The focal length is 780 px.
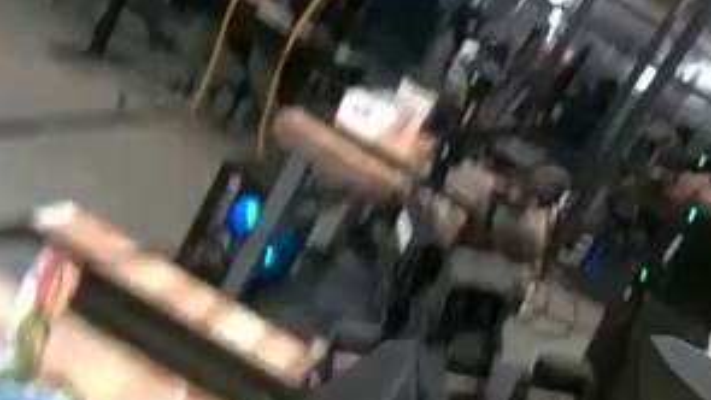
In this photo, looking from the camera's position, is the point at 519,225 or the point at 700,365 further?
the point at 519,225

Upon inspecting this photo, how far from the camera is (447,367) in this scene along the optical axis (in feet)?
1.70

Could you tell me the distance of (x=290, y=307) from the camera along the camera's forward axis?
265.5 cm

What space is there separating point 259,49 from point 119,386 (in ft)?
11.99

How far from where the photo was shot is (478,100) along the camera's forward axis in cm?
248.5

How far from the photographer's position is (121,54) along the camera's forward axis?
4618mm

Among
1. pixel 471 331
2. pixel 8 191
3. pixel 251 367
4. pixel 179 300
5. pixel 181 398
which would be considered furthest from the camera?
pixel 8 191

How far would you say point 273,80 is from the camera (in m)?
4.15

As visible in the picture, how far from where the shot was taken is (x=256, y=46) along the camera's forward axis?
4191mm

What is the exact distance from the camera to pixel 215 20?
4.31 meters

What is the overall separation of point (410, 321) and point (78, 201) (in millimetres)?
2579

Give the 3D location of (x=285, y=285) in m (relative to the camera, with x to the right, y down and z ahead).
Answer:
(-0.232, 0.298, 2.745)

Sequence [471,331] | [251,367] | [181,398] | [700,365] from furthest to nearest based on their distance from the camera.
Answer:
[251,367] > [181,398] > [471,331] > [700,365]

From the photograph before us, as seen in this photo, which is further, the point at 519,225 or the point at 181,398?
the point at 181,398

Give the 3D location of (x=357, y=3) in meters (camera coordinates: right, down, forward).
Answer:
(0.027, -1.056, 4.312)

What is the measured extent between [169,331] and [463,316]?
339 mm

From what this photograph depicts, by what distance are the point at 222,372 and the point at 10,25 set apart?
4.06 meters

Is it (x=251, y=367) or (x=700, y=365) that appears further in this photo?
(x=251, y=367)

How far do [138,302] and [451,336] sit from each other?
37.5 centimetres

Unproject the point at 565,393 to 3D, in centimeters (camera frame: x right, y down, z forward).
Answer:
(14.6, 13.6, 52.6)

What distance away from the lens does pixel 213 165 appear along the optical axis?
3.99 metres

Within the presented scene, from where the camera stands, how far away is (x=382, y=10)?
4.29m

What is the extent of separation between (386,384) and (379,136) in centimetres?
218.8
